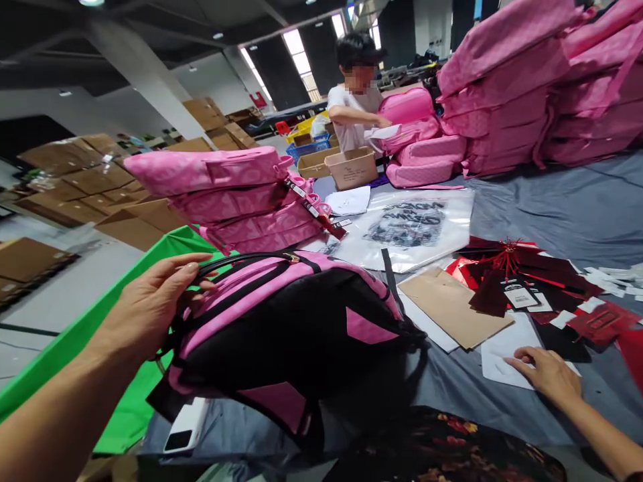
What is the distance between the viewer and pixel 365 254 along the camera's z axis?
807 millimetres

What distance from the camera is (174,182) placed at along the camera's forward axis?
0.776m

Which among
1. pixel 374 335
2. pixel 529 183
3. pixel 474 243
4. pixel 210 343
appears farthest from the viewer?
pixel 529 183

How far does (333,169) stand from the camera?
47.86 inches

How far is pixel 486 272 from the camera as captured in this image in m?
0.535

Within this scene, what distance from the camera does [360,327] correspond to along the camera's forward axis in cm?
32.0

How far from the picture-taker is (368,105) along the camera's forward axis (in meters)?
1.195

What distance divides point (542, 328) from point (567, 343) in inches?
2.04

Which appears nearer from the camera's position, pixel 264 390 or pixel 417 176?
pixel 264 390

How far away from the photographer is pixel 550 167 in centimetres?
85.7

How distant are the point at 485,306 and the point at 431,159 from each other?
3.127ft

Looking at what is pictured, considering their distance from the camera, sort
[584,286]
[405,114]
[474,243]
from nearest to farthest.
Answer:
[584,286] < [474,243] < [405,114]

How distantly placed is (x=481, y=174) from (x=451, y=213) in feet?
1.411

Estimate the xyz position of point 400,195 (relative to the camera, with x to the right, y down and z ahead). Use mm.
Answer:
(427, -322, 1074)

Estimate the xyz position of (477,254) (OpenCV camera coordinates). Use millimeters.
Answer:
(522, 61, 630)

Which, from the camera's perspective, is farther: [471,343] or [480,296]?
[480,296]

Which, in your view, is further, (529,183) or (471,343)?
(529,183)

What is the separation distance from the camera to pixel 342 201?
3.974 ft

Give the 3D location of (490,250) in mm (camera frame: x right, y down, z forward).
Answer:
(567, 41, 626)

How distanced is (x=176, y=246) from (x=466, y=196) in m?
2.869

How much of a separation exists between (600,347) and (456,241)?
0.472 metres

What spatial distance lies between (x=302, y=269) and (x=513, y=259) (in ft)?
2.045

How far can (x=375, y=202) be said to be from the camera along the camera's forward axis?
1088 millimetres
